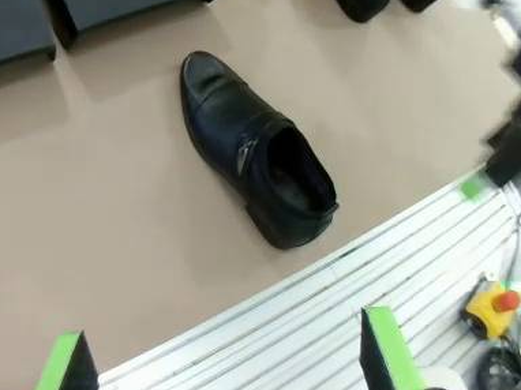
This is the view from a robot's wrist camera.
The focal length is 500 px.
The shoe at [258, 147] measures 10cm across.
